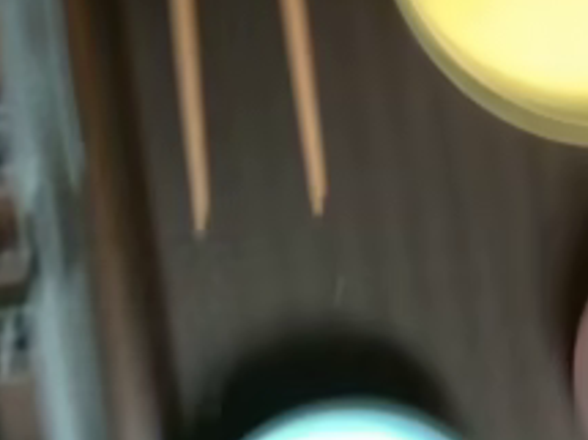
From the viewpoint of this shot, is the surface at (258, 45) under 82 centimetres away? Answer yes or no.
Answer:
Yes
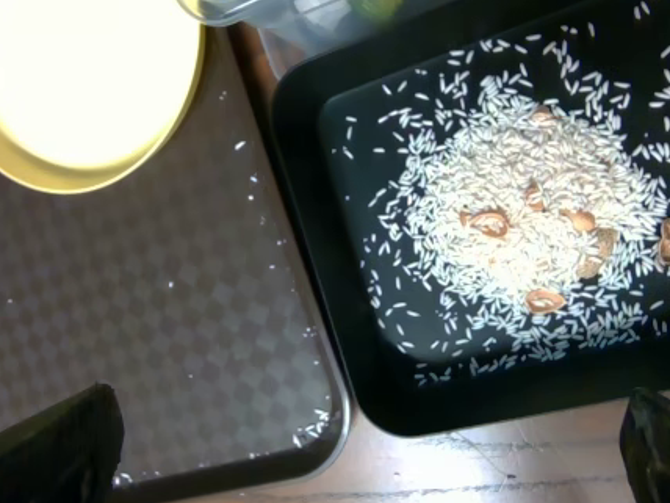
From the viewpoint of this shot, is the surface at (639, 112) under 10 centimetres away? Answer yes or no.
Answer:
No
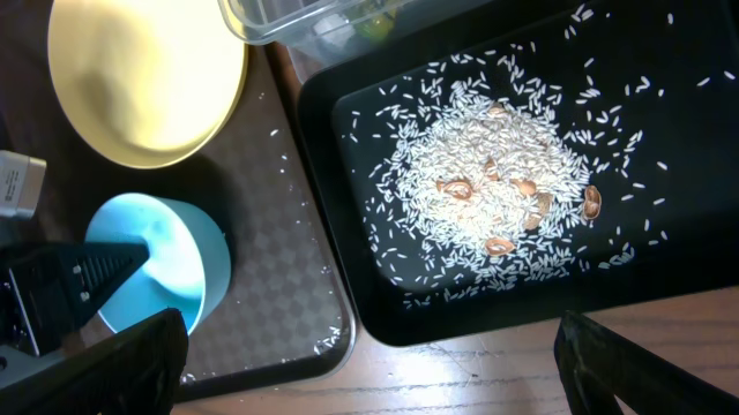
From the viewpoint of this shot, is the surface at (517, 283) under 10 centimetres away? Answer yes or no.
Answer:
No
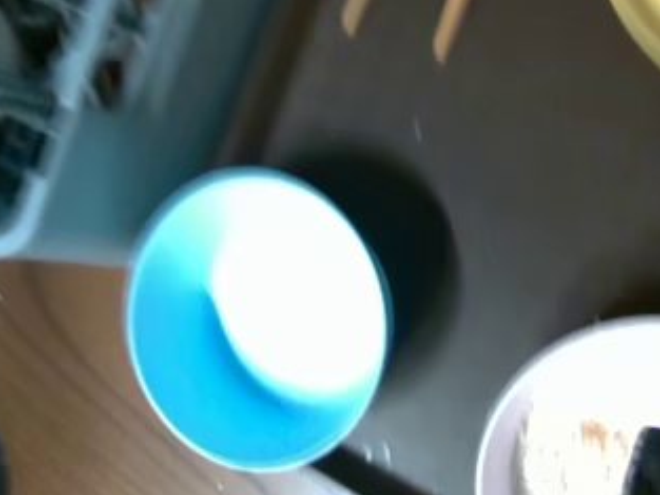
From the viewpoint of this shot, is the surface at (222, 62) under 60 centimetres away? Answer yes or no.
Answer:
Yes
